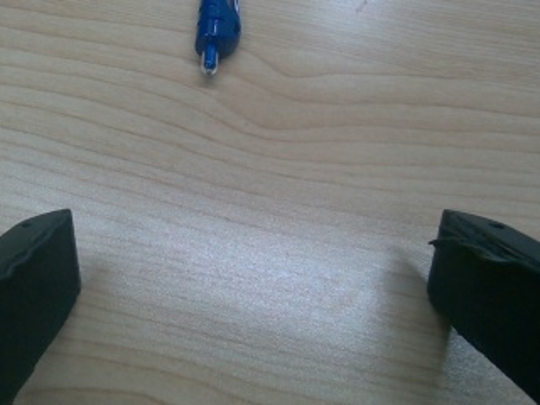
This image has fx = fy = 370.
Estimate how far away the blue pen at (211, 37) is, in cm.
13.2
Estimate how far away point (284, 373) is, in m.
0.089
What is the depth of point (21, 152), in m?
0.118
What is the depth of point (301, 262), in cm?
10.2
